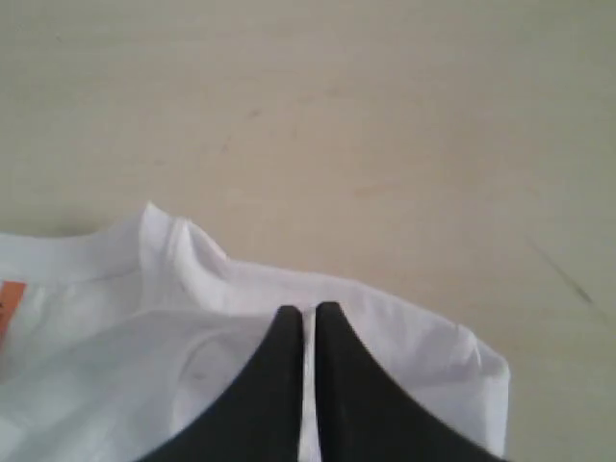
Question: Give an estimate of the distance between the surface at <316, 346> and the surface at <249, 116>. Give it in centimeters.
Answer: I'd say 20.9cm.

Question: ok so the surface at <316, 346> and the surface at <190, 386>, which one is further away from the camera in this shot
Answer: The more distant is the surface at <190, 386>.

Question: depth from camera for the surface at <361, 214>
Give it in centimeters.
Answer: I'd estimate 24.5cm.

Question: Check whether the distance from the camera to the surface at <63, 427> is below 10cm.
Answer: Nope

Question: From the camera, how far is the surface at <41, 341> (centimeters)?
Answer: The surface at <41, 341> sits about 25.3cm away.

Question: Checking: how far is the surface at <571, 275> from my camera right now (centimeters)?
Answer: 21.3cm or so.

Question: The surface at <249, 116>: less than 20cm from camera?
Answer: Nope

